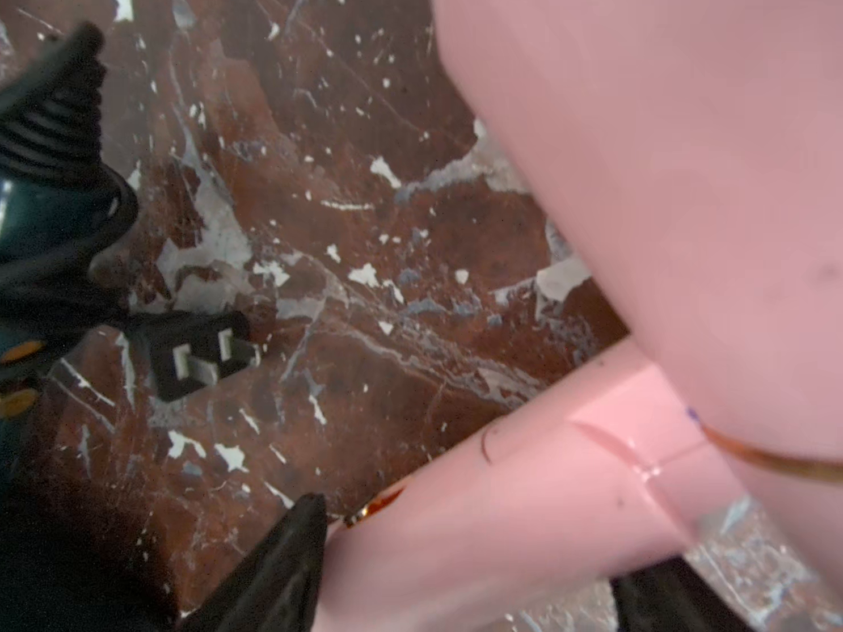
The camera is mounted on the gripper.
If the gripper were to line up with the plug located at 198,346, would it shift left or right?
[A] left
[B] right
[A] left
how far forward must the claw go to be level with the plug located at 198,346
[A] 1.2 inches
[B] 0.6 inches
[A] 1.2 inches
